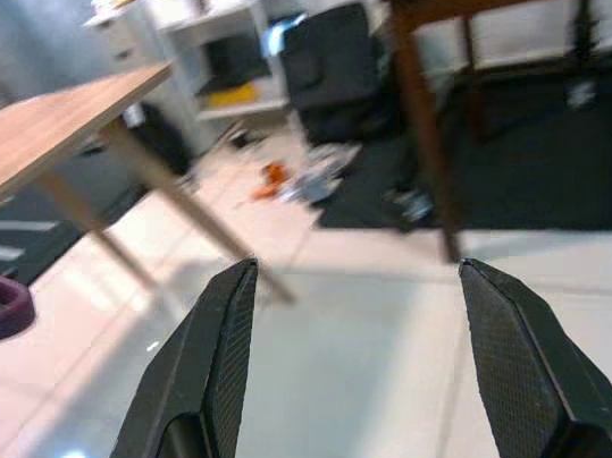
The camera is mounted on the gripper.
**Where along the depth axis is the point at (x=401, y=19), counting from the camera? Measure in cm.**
79.5

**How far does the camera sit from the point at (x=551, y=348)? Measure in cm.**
7.6

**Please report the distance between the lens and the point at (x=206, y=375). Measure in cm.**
7.3

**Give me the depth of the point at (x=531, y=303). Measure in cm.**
8.7

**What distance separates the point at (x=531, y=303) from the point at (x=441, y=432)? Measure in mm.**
854

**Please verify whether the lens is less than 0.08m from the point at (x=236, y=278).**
No

